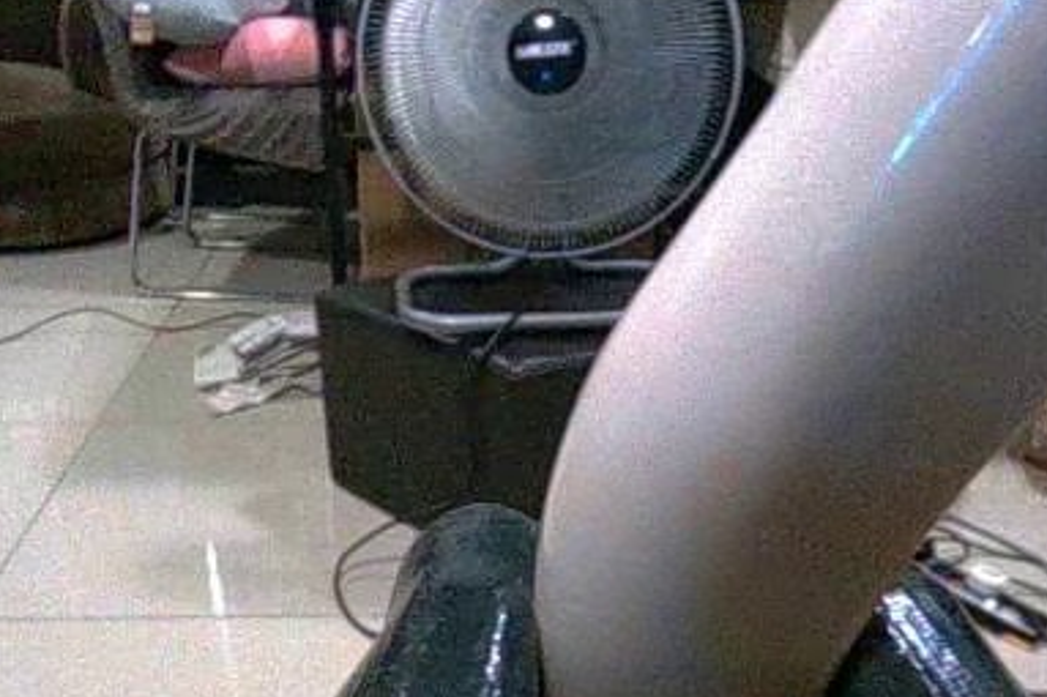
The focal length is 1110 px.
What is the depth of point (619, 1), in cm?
121.7
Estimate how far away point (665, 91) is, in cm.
124.1
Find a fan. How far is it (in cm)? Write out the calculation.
Location: (545, 56)
Edges: (362, 100), (739, 83)
Apparent size = sqrt((739 - 362)^2 + (100 - 83)^2) = 377 px
True size ≈ 42.4 cm
Depth = focal length * true size / apparent size = 1110 * 42.4 / 377 = 124.8 cm
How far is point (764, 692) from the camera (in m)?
0.07
